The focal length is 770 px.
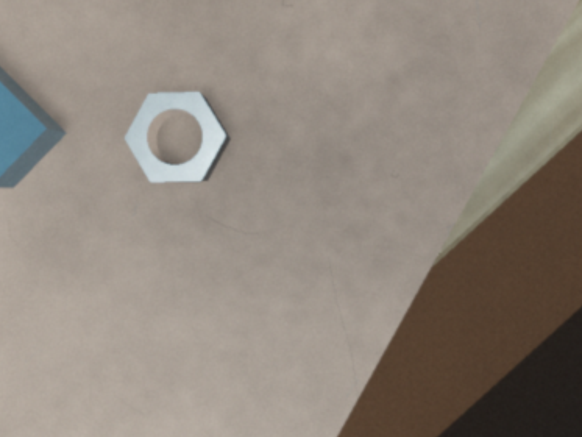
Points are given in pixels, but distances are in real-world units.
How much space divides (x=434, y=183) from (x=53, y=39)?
0.514ft

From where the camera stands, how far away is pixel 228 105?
0.294 meters

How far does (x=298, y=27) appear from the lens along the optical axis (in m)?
0.292

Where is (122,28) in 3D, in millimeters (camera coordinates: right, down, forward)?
(-65, -73, 295)

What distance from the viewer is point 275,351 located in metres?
0.297

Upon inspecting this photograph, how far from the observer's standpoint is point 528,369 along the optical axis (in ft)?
3.825

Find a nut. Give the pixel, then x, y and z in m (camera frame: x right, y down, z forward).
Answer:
(150, 128), at (-0.052, -0.033, 0.283)

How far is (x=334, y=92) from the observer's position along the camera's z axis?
292 mm

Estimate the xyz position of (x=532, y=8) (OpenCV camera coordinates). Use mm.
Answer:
(91, -79, 289)

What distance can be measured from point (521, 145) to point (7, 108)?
190 millimetres

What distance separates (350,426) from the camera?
1.227m

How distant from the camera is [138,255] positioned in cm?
29.7

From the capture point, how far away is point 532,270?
120.9 centimetres
